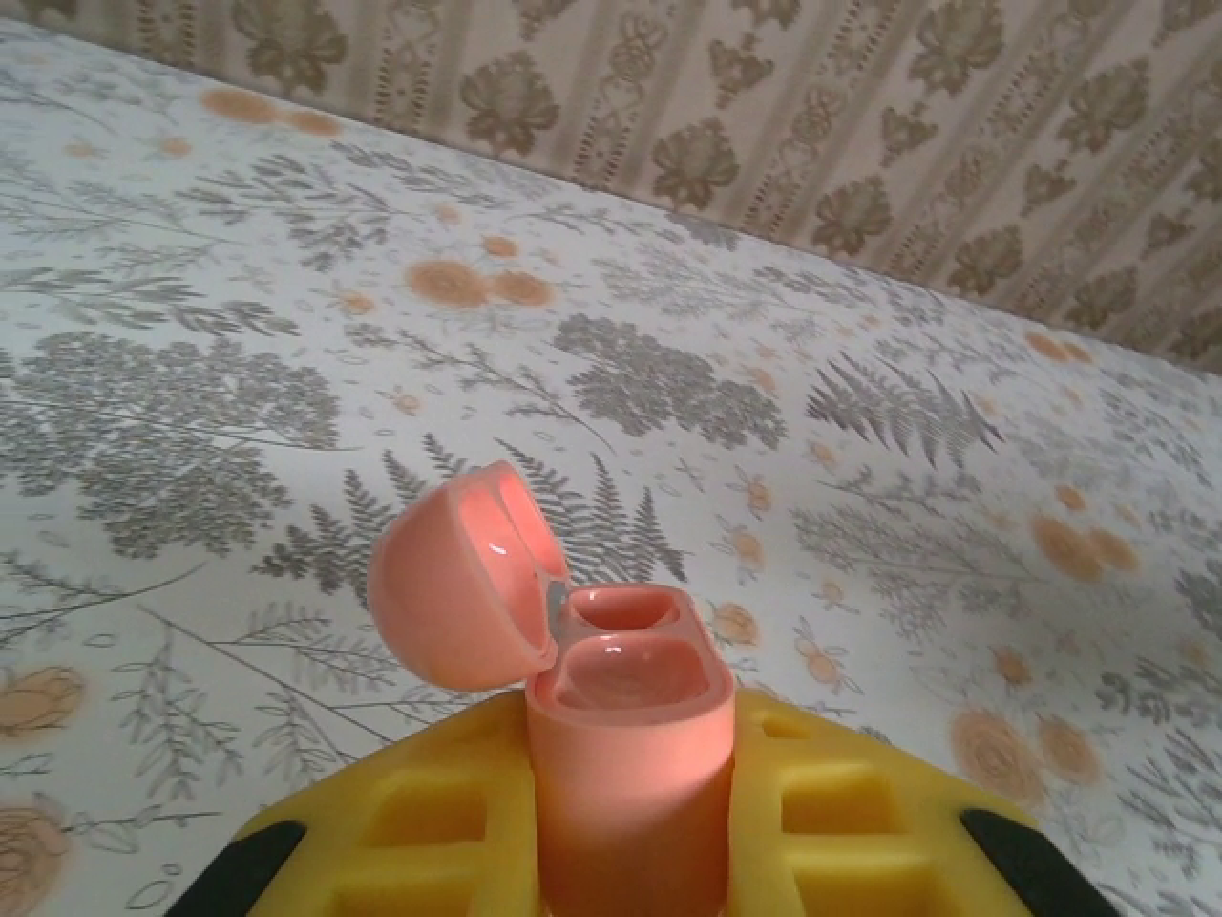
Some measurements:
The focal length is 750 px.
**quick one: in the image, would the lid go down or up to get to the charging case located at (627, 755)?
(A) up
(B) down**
(B) down

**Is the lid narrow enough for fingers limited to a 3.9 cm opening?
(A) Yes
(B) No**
(A) Yes

